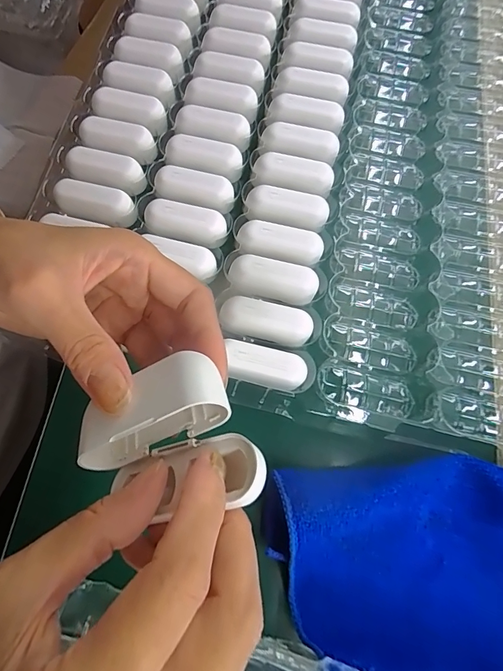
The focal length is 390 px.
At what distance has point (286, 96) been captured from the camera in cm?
31.0

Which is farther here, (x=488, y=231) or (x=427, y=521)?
(x=488, y=231)

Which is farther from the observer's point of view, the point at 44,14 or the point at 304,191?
the point at 44,14

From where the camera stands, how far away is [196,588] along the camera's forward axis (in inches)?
4.54

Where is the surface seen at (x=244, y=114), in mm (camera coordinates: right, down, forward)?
(-8, -189, 304)

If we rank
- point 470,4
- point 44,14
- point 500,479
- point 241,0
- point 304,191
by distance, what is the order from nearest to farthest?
point 500,479 < point 304,191 < point 241,0 < point 470,4 < point 44,14

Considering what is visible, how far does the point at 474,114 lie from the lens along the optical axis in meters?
0.35

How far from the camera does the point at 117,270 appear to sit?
6.79 inches

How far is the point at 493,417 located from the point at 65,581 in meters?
0.28

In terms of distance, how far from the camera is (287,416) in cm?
28.1

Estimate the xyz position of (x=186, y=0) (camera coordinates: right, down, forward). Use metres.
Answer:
(-0.062, -0.322, 0.320)

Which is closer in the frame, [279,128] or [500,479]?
[500,479]

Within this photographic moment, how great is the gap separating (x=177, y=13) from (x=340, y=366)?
1.147ft

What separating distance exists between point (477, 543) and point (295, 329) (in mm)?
165

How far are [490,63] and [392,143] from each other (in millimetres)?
142

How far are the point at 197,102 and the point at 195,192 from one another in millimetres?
89

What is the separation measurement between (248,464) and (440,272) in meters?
0.24

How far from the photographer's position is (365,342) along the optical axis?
0.994 ft

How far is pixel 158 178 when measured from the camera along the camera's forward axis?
282 millimetres

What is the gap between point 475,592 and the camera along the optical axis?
0.28 metres

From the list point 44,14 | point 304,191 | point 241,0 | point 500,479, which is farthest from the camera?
point 44,14

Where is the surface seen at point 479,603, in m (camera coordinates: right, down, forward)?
(0.127, 0.149, 0.274)

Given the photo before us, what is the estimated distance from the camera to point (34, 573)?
12.9cm
